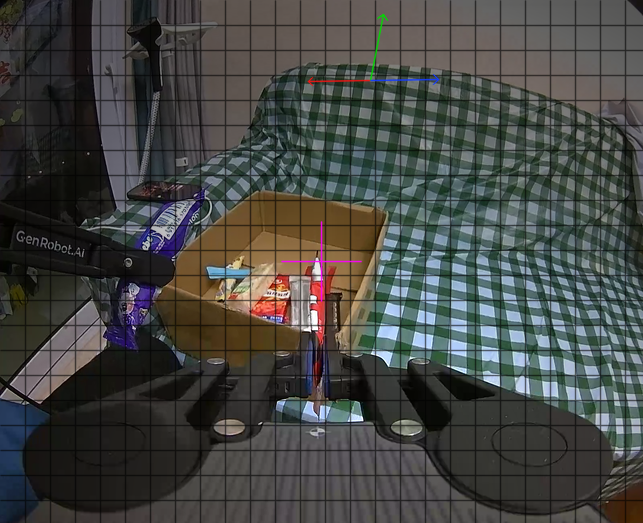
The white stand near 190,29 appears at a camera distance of 23 inches.
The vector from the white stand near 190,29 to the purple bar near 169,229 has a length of 33 inches.
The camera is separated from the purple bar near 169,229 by 7 inches.
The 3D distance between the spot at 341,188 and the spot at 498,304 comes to 20 inches.
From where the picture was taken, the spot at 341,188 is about 32 inches away.
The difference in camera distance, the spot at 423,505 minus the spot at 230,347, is -13 inches.
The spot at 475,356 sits 16 inches from the camera.
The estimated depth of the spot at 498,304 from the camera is 20 inches.
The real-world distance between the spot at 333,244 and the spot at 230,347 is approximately 13 inches.
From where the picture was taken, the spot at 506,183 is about 26 inches away.
